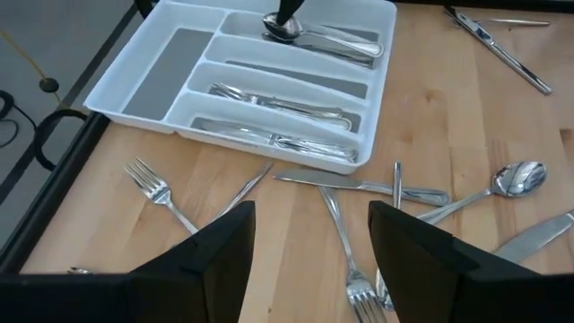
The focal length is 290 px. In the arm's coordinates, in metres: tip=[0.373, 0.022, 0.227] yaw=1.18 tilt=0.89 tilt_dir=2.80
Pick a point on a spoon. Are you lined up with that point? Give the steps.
Spoon: pixel (521, 176)
Spot straight below the gripper: (312, 293)
Error right in the picture ≈ 0.249 m
Error up in the picture ≈ 0.121 m
Picture right, in the arm's axes = (cos(yaw), sin(yaw)) = (cos(1.18), sin(1.18)) = (0.381, 0.925)
Picture up, in the arm's axes = (-sin(yaw), cos(yaw)) = (-0.925, 0.381)
Move = error right × picture right + error up × picture up = 0.249 × (0.381, 0.925) + 0.121 × (-0.925, 0.381) = (-0.017, 0.276) m
Goal = tip + move = (0.373, 0.022) + (-0.017, 0.276) = (0.356, 0.298) m
Distance to move = √((-0.017)² + 0.276²) = 0.277 m
Lined up (within 0.02 m)? 0.277 ≥ 0.02, so no
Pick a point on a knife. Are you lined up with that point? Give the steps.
Knife: pixel (308, 176)
Spot straight below the gripper: (312, 293)
Error right in the picture ≈ 0.000 m
Error up in the picture ≈ 0.137 m
Picture right, in the arm's axes = (cos(yaw), sin(yaw)) = (cos(1.18), sin(1.18)) = (0.381, 0.925)
Picture up, in the arm's axes = (-sin(yaw), cos(yaw)) = (-0.925, 0.381)
Move = error right × picture right + error up × picture up = 0.000 × (0.381, 0.925) + 0.137 × (-0.925, 0.381) = (-0.127, 0.052) m
Goal = tip + move = (0.373, 0.022) + (-0.127, 0.052) = (0.246, 0.074) m
Distance to move = √((-0.127)² + 0.052²) = 0.137 m
Lined up (within 0.02 m)? 0.137 ≥ 0.02, so no
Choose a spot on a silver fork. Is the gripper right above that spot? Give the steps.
Silver fork: pixel (152, 185)
Spot straight below the gripper: (312, 293)
Error right in the picture ≈ -0.203 m
Error up in the picture ≈ 0.130 m
Picture right, in the arm's axes = (cos(yaw), sin(yaw)) = (cos(1.18), sin(1.18)) = (0.381, 0.925)
Picture up, in the arm's axes = (-sin(yaw), cos(yaw)) = (-0.925, 0.381)
Move = error right × picture right + error up × picture up = -0.203 × (0.381, 0.925) + 0.130 × (-0.925, 0.381) = (-0.198, -0.138) m
Goal = tip + move = (0.373, 0.022) + (-0.198, -0.138) = (0.175, -0.116) m
Distance to move = √((-0.198)² + (-0.138)²) = 0.241 m
Lined up (within 0.02 m)? 0.241 ≥ 0.02, so no
